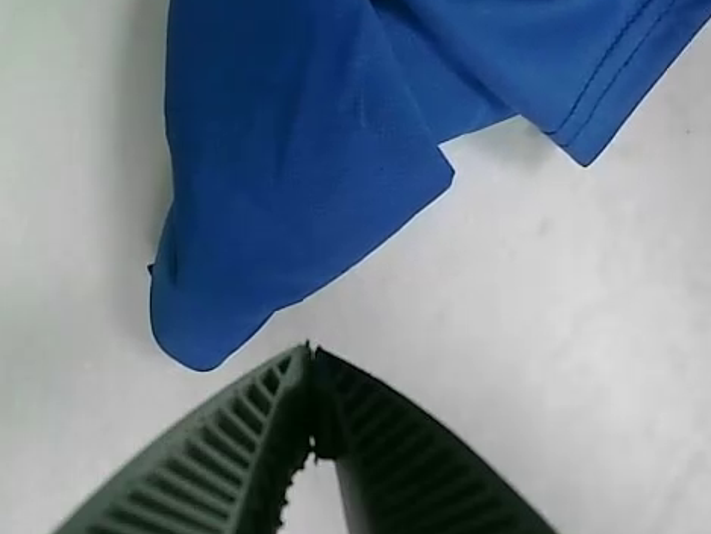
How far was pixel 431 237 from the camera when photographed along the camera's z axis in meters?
0.237

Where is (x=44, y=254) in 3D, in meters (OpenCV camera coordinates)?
(-0.118, -0.005, 0.262)

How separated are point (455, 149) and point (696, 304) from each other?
9.3 cm

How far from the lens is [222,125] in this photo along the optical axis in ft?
0.638

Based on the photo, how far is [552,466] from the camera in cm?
23.8

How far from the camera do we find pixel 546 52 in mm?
197

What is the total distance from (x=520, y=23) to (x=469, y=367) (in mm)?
114

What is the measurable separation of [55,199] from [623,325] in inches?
8.25

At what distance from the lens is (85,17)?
0.250 m

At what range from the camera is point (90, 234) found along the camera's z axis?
0.258 metres

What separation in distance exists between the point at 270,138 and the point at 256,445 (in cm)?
10.9

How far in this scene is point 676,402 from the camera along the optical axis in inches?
9.01

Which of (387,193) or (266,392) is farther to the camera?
(387,193)

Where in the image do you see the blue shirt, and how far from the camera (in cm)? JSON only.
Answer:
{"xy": [366, 70], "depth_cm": 18.4}

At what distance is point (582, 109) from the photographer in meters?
0.204

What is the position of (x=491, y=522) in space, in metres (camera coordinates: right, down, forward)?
(0.017, 0.032, 0.088)

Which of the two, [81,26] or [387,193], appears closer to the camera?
[387,193]

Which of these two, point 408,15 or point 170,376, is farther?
point 170,376
